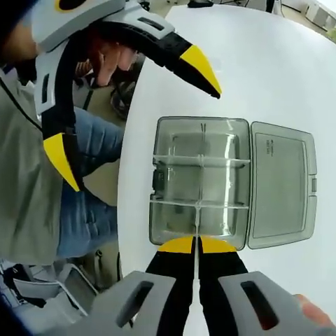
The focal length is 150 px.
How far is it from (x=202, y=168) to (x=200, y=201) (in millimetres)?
49

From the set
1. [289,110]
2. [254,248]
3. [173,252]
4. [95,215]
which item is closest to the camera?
[173,252]

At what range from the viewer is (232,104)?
212 millimetres

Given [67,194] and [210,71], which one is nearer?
[210,71]

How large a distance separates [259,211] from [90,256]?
132.2 centimetres

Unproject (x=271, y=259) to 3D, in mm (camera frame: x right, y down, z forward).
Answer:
(158, 148, 158)

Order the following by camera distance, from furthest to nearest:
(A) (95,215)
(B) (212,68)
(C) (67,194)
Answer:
(A) (95,215) > (C) (67,194) > (B) (212,68)

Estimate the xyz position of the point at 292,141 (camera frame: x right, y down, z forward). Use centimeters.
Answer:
(18.2, -4.2, 15.8)

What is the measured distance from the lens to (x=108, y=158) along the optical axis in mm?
497

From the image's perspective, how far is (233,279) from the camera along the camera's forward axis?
47 millimetres

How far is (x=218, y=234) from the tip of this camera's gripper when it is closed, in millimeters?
85

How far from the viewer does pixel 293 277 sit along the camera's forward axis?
13.4 centimetres

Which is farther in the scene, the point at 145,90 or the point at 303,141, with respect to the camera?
the point at 145,90

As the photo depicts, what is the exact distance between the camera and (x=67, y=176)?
0.107 metres

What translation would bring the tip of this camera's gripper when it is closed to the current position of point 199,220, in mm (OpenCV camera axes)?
(13, 17, 75)

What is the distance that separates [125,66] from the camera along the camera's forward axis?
0.380ft

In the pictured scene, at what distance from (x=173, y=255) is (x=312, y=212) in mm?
214

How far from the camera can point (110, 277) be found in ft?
3.087

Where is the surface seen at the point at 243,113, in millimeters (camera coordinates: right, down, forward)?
(120, -90, 206)

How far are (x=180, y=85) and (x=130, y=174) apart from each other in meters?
0.181

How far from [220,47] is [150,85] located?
0.615 feet

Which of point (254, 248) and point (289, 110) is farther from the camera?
point (289, 110)

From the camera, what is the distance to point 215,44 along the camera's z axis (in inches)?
9.57

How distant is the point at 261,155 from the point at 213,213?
0.344ft

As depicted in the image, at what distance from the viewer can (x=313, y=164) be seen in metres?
0.139

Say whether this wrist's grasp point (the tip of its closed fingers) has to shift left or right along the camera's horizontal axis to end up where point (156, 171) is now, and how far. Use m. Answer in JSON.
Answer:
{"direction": "left", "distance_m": 0.045}

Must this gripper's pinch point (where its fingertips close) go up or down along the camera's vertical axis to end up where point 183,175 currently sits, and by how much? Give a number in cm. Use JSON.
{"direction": "up", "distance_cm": 4.6}
